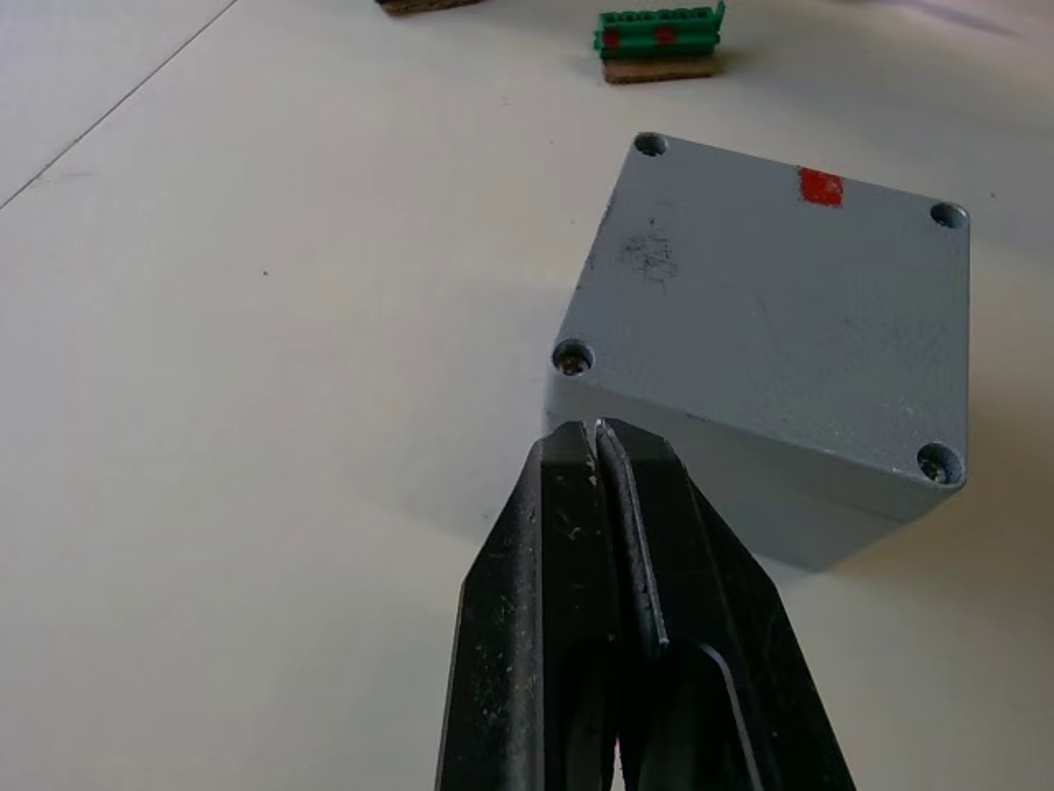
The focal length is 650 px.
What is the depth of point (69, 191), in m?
0.22
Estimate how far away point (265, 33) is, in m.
0.26
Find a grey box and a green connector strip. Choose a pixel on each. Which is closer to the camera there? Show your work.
Grey box: pixel (769, 312), depth: about 12.7 cm
Green connector strip: pixel (671, 32), depth: about 23.9 cm
Comparison: 12.7 < 23.9
Answer: grey box
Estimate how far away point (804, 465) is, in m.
0.12
